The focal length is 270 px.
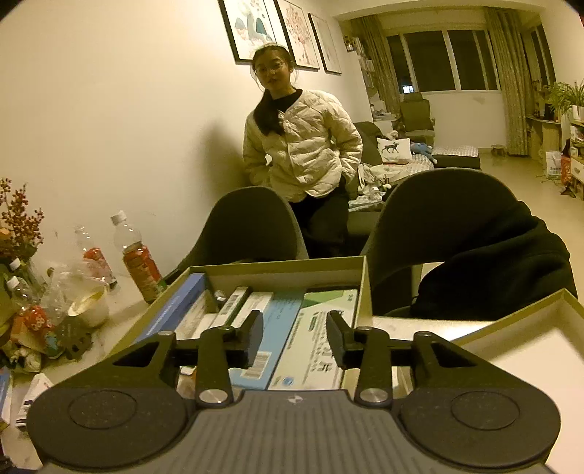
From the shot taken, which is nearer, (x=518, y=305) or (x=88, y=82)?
(x=518, y=305)

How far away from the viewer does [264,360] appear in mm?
225

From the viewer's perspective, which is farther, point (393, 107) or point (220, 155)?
point (393, 107)

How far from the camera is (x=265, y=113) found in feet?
3.389

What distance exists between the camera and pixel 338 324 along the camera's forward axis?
0.102 meters

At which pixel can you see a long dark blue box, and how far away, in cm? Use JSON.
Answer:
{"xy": [172, 310], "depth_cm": 28.4}

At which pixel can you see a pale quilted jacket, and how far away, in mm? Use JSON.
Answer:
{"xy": [299, 150], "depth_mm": 1039}

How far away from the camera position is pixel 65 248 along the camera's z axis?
0.601 metres

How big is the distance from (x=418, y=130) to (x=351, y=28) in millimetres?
1836

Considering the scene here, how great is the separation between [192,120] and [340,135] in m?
0.625

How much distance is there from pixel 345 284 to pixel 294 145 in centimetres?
88.2

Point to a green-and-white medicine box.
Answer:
[321,339]

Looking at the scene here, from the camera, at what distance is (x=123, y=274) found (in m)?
0.782

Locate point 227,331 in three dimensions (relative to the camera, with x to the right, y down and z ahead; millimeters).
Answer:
(-23, 27, 89)

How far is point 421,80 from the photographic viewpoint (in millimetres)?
3310

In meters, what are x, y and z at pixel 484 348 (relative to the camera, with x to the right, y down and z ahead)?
(0.202, 0.103, 0.227)

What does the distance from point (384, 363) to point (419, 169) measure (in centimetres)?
227.0

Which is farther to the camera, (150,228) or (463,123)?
(463,123)

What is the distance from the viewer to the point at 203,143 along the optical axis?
42.12 inches

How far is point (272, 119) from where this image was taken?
1026mm
